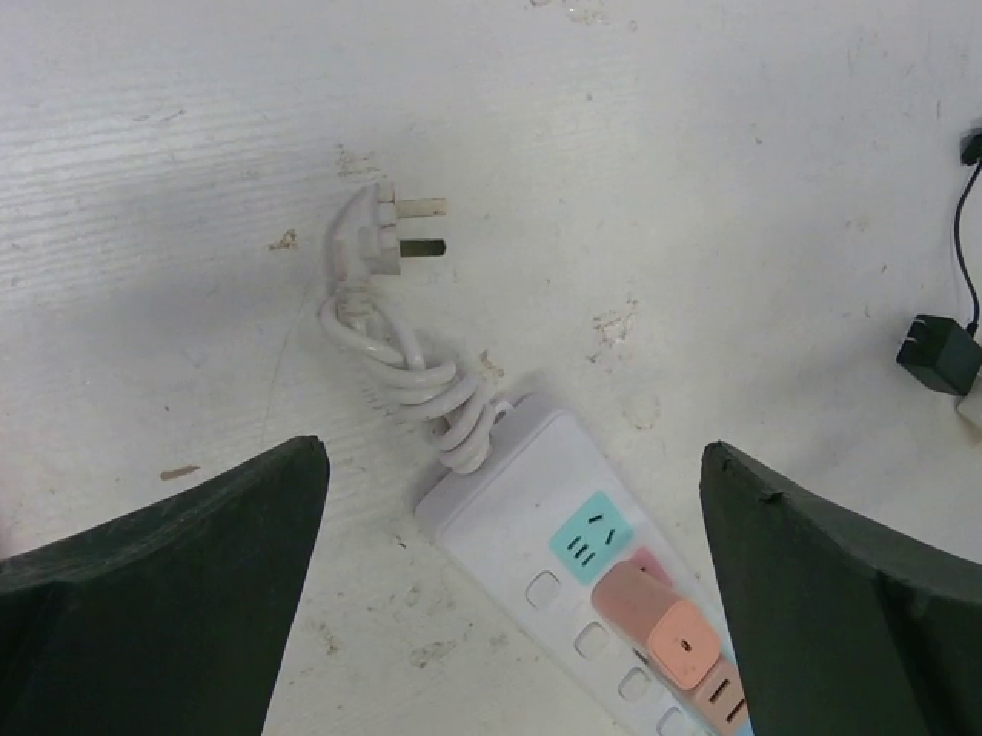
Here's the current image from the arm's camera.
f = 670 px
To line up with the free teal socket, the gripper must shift right.
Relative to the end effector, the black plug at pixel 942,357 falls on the right.
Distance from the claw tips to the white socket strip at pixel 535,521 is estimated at six inches.
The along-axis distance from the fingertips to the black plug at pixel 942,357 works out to eight inches.
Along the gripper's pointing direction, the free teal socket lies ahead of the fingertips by two inches.
